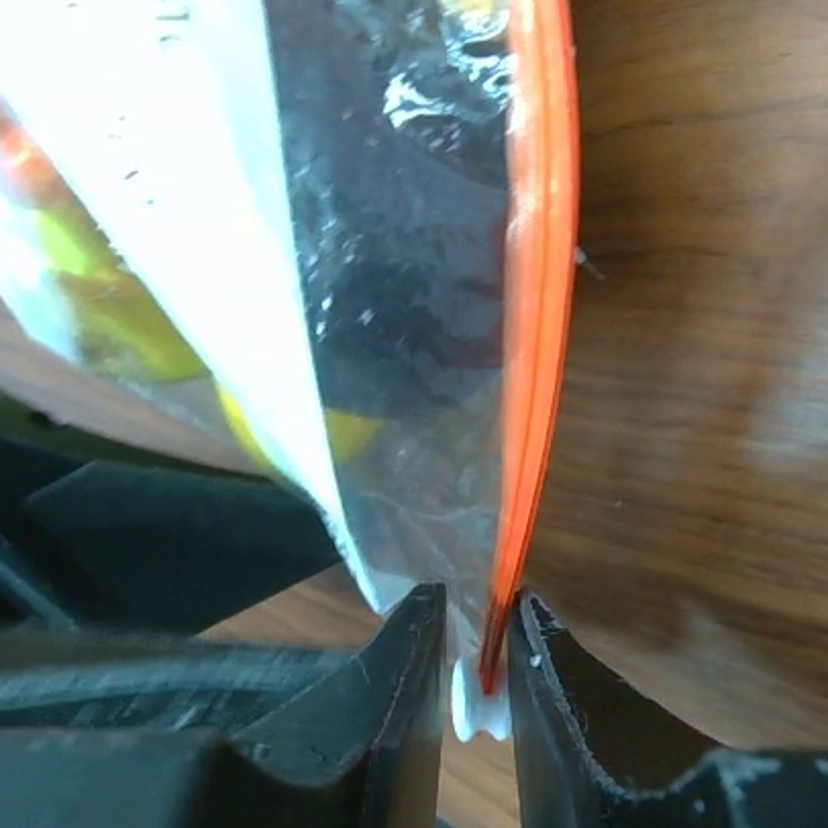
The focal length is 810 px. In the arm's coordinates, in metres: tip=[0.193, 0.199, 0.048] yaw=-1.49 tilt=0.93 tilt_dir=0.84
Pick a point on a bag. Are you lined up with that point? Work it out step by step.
Bag: pixel (141, 178)
Where the gripper would land if lowered vertically: (586, 553)
Gap right in the image ~ -0.035 m
Gap up in the image ~ 0.073 m
Image right, in the arm's axes = (cos(yaw), sin(yaw)) = (cos(-1.49), sin(-1.49)) = (0.081, -0.997)
Image up, in the arm's axes = (-sin(yaw), cos(yaw)) = (0.997, 0.081)
Move = gap right * image right + gap up * image up = -0.035 * (0.081, -0.997) + 0.073 * (0.997, 0.081) = (0.070, 0.041) m
Target = tip + move = (0.193, 0.199) + (0.070, 0.041) = (0.263, 0.240) m
Length of the move = sqrt(0.070**2 + 0.041**2) = 0.081 m
Lined up (within 0.02 m)? 0.081 >= 0.02, so no
